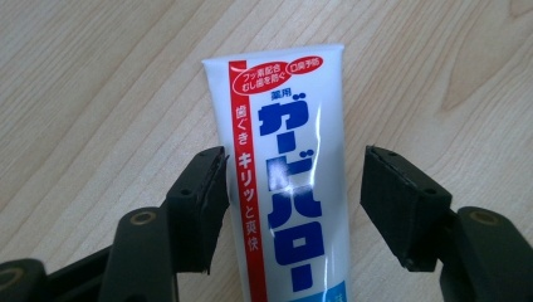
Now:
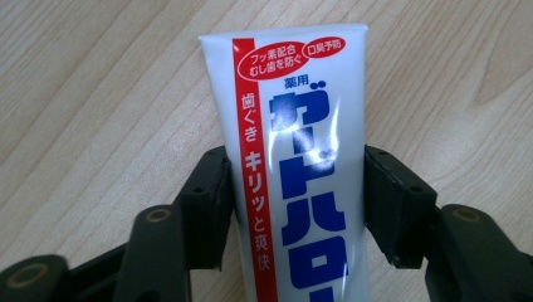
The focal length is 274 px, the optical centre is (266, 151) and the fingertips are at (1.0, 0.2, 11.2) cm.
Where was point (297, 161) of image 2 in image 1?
[281, 160]
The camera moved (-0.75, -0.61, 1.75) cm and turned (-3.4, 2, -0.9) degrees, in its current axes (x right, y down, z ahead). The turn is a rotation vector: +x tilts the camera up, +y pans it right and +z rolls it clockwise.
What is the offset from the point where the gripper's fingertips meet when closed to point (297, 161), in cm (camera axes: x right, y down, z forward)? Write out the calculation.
Match in image 1: (281, 160)
Lens distortion: small
Corrected for the turn = (281, 160) rotated by (3.4, -2, 0.9) degrees = (271, 144)
Disparity in x = 271 - 297 = -26 px
Pixels from centre = 271 - 266 = 5 px
Depth = (focal length * move right - pixels from centre * move ahead) / disparity = (274 * (-0.75) - 5 * 1.75) / (-26) = (-205.5 - 8.75) / (-26) = -214.25 / (-26) = 8.2 cm
Right of the camera = (x - centre x) * depth / focal length = (297 - 266) * 8.2 / 274 = 0.9 cm
Down from the camera = (y - centre y) * depth / focal length = (161 - 151) * 8.2 / 274 = 0.3 cm
From the fingertips = (right, down, depth) - fingertips = (0.9, 0.3, 8.2) - (1.0, 0.2, 11.2) = (-0.1, 0.1, -3.0) cm
Between the fingers? maybe
